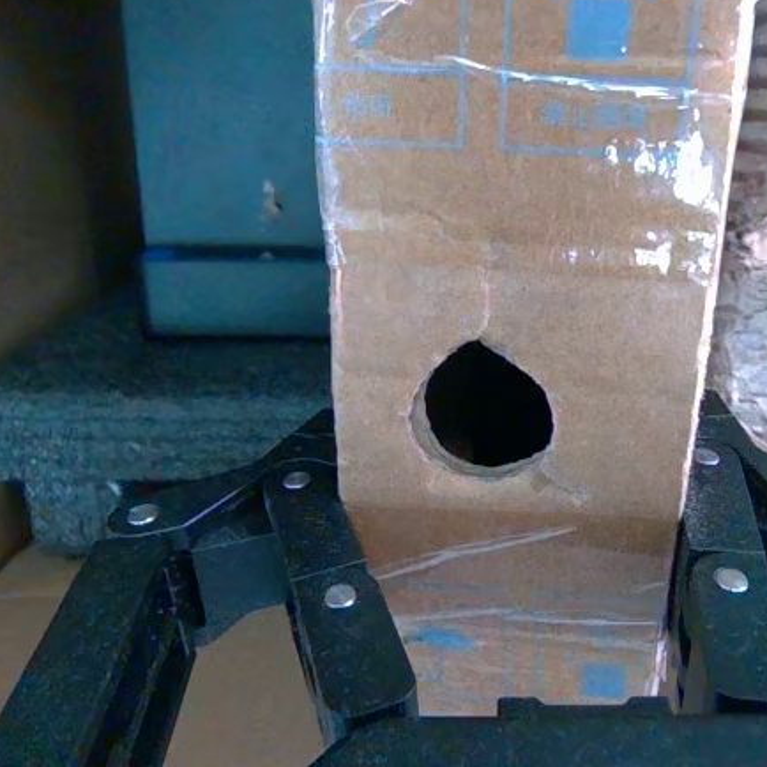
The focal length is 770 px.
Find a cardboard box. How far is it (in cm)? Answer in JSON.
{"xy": [532, 41], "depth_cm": 8.7}
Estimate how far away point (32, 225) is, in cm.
35.0
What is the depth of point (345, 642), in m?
0.083
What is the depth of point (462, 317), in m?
0.099
